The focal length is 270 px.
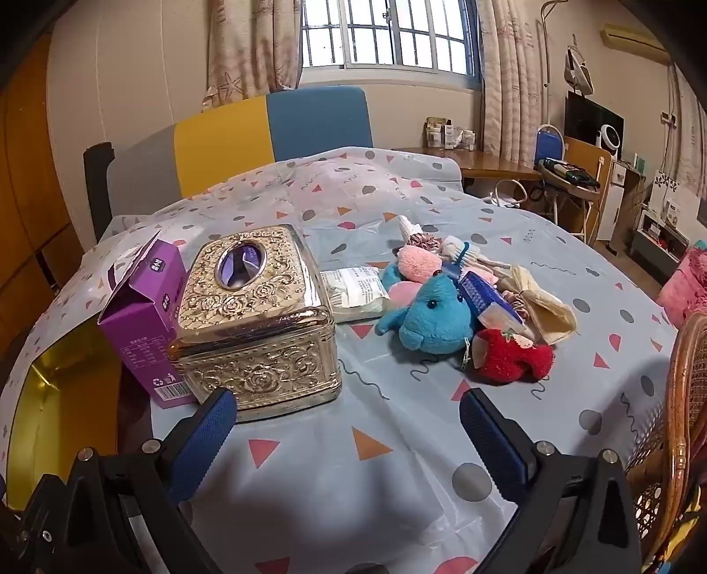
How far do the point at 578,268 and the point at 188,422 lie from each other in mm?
551

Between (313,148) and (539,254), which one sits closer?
(539,254)

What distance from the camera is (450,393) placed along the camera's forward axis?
0.218 metres

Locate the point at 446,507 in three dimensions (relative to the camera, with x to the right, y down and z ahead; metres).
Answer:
(0.069, 0.137, 0.141)

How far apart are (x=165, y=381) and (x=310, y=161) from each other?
2.542 ft

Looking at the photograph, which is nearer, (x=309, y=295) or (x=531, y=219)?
(x=309, y=295)

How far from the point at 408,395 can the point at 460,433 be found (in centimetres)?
5.7

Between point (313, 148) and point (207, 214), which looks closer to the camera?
point (207, 214)

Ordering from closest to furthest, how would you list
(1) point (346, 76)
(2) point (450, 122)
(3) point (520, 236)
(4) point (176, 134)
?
(3) point (520, 236), (4) point (176, 134), (1) point (346, 76), (2) point (450, 122)

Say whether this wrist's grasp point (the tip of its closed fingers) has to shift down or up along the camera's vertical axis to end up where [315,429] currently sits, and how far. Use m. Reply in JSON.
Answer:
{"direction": "down", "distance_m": 0.061}

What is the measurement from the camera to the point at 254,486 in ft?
0.537

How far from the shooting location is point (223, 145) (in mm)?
785

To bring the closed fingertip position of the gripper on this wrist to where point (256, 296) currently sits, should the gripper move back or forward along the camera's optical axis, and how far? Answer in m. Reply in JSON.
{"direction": "forward", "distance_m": 0.048}

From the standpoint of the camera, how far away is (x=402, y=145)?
3.924ft

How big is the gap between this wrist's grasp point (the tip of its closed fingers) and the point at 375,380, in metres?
0.112

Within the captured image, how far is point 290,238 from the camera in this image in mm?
250

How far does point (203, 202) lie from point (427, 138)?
1.115 meters

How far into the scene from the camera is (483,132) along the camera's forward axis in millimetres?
1100

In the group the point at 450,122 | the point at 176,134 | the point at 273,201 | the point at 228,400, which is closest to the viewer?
the point at 228,400

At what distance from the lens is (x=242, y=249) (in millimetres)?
240

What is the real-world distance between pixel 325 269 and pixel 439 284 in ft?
0.615

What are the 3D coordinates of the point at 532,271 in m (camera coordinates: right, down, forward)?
(0.289, -0.058, 0.349)

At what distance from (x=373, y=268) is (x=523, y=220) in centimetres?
41.5

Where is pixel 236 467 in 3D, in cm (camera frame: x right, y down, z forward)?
(-8.8, 12.6, 17.5)

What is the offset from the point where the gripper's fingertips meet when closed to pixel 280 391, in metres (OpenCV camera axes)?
(-0.052, 0.026, 0.066)

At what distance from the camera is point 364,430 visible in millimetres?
200

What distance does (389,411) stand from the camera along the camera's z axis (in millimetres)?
210
